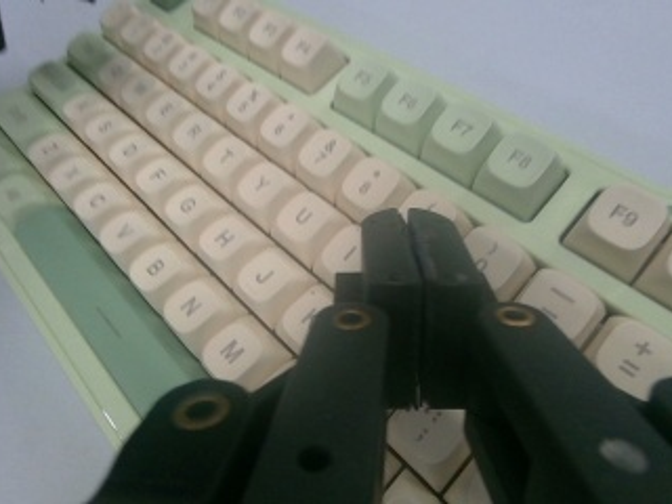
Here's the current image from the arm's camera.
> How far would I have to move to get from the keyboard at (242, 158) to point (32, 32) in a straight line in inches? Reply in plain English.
It comes to 9in.
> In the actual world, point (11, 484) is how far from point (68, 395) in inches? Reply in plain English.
Straight line: 1in.
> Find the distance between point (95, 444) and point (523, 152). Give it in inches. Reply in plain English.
About 6in, straight-line.
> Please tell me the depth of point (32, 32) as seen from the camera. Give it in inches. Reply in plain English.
It's 11in away.
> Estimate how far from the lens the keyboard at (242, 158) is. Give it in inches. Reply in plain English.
6in from the camera.
